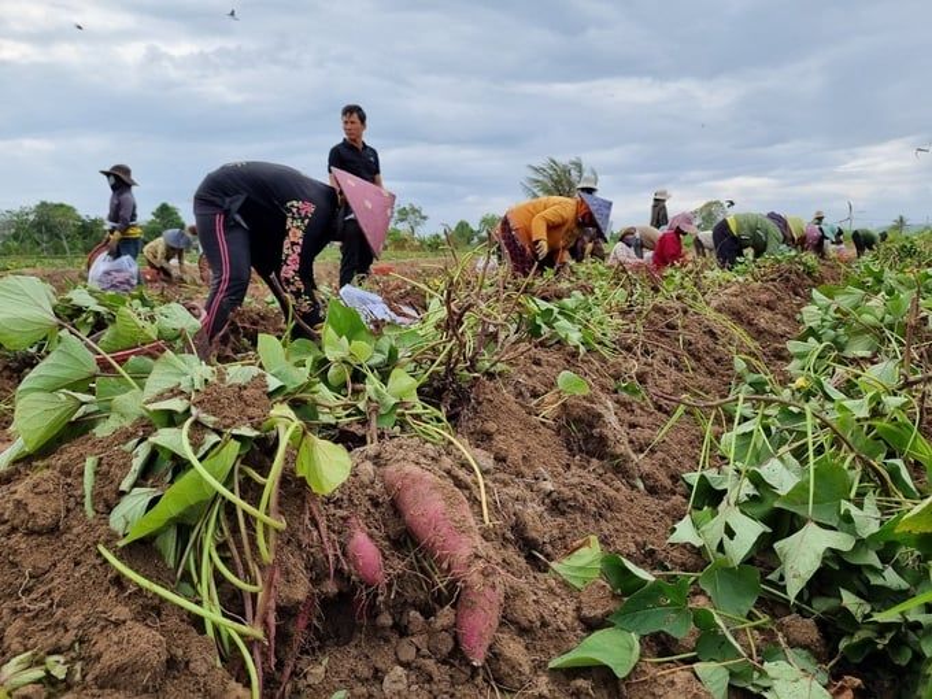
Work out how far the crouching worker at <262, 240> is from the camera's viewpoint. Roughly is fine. around 187 in
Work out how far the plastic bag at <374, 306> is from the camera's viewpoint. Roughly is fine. around 175 in
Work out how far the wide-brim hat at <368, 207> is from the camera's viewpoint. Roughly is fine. around 187 in
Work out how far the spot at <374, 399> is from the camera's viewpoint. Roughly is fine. around 116 in
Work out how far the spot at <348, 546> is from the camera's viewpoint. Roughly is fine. around 102 in
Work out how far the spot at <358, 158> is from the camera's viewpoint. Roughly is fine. around 241 in
